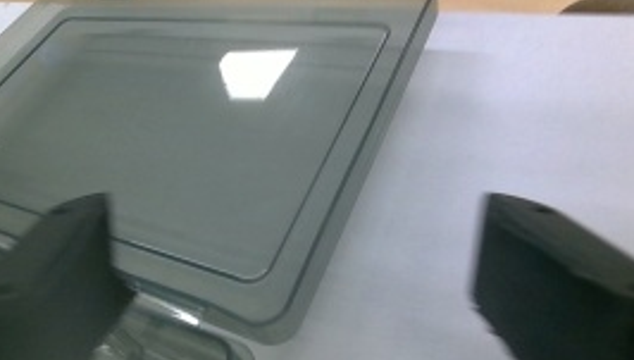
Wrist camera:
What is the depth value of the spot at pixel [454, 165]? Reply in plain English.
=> The camera is separated from the spot at pixel [454, 165] by 168mm.
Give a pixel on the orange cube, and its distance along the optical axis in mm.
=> There isn't an orange cube in this view.
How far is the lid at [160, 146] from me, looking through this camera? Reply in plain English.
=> Relative to the camera, the lid at [160, 146] sits at a depth of 203mm.
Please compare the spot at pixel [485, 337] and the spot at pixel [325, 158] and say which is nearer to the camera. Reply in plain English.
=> Weighing the spot at pixel [485, 337] against the spot at pixel [325, 158] for camera distance, the nearer is the spot at pixel [485, 337].
